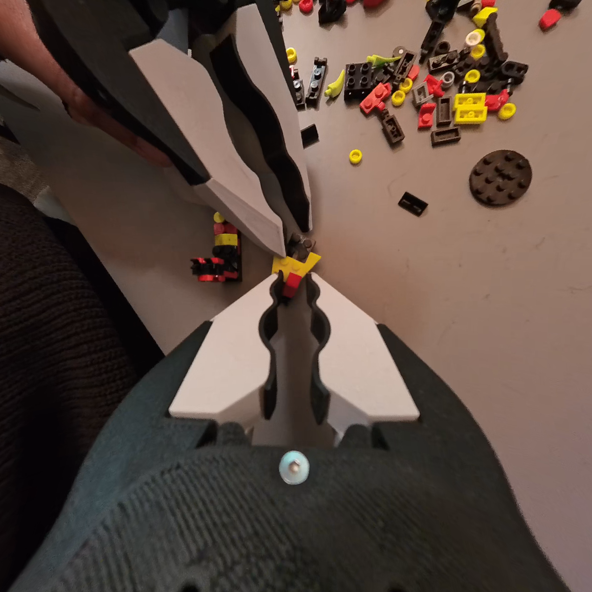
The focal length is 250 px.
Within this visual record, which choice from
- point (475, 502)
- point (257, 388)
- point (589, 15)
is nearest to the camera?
point (475, 502)

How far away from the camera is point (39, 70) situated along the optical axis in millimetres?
95

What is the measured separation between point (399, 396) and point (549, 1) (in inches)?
9.60

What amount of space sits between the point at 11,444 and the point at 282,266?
165 millimetres

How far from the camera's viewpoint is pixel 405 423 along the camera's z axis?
62 millimetres

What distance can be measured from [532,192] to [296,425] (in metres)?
0.208

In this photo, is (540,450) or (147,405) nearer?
(147,405)

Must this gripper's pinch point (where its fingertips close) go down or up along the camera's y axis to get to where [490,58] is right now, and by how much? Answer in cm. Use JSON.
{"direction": "up", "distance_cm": 12.6}

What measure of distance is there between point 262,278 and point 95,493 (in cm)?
13.7

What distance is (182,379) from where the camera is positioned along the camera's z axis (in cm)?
7.2

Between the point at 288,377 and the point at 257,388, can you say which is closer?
the point at 257,388

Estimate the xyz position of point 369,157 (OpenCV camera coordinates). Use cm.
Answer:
(4.8, -9.1, 16.3)

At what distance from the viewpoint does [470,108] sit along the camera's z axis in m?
0.148

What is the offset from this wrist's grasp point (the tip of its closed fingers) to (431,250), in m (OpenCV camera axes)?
(0.086, -0.015, 0.005)

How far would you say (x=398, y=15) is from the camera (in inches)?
6.23

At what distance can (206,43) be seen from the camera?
0.353 ft

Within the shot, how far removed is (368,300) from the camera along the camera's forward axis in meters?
0.164

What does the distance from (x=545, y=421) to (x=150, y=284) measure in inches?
10.84

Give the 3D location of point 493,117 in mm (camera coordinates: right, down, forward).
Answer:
(120, -108, 150)

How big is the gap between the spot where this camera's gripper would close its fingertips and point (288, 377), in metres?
0.074

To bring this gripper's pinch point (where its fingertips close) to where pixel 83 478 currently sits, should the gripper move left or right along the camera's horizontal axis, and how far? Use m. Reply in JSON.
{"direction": "left", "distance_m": 0.044}

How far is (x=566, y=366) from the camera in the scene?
0.146 metres

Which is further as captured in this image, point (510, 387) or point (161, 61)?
point (510, 387)

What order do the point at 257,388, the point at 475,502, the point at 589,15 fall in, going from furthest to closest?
1. the point at 589,15
2. the point at 257,388
3. the point at 475,502

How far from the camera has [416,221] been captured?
0.521 ft

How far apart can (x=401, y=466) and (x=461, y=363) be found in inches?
5.27

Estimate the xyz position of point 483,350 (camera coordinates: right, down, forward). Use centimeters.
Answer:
(11.5, 3.4, 15.3)
